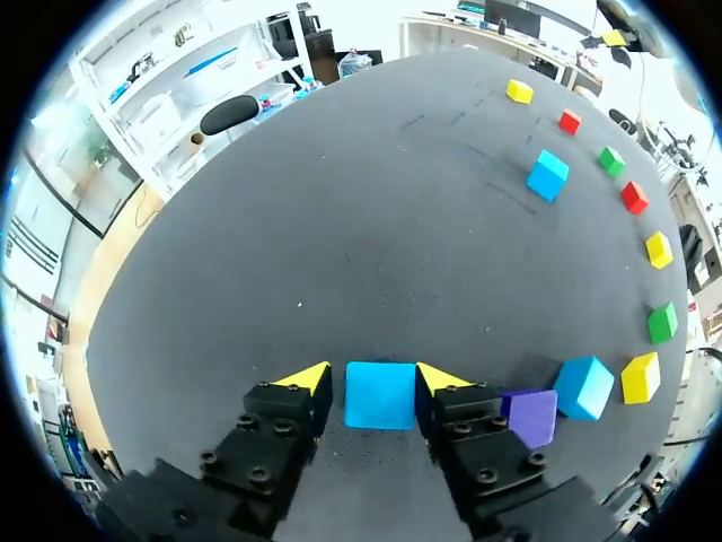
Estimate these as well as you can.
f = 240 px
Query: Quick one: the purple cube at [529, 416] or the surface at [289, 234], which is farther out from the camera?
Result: the surface at [289, 234]
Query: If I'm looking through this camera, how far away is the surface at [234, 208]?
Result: 7.1 inches
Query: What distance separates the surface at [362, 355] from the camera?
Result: 5.0 inches
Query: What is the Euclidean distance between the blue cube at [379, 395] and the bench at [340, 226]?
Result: 4.5 inches
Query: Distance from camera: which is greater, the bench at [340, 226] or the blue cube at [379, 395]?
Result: the bench
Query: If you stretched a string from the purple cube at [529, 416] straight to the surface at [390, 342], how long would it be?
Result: 3.4 inches
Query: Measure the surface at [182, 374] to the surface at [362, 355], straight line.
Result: 5.5 inches
